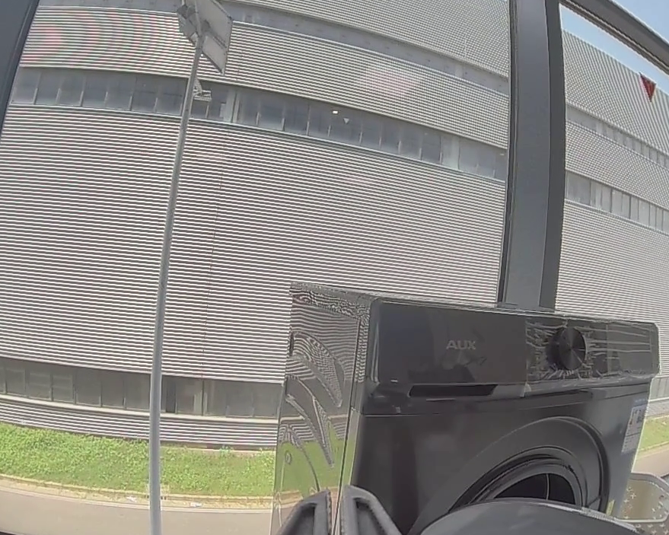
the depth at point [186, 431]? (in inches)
35.9
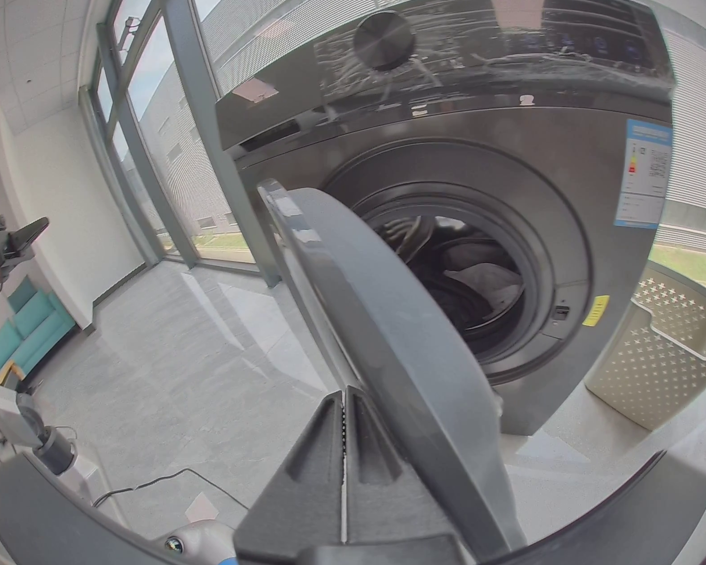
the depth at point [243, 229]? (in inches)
48.4
